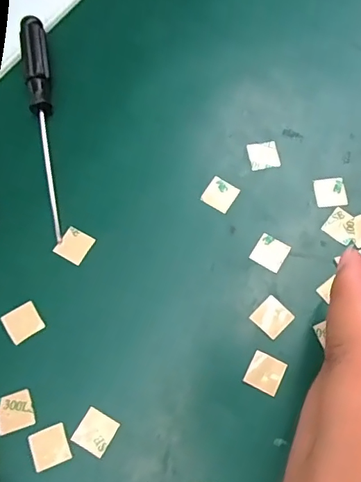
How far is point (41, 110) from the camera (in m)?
0.25
